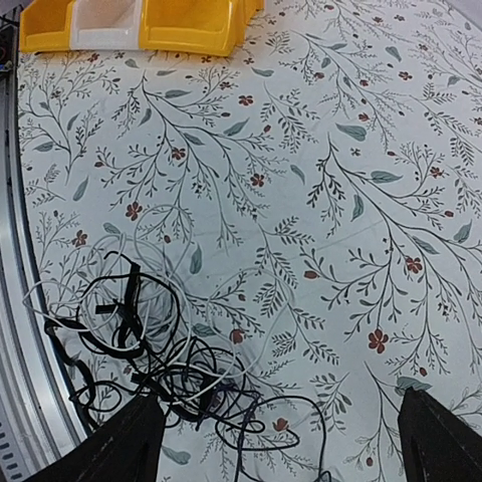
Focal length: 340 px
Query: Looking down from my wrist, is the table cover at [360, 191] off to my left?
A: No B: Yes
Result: A
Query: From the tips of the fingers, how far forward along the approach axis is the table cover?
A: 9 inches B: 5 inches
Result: A
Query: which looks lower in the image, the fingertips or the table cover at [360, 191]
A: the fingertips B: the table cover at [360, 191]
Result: A
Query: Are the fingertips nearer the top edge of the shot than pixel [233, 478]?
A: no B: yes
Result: B
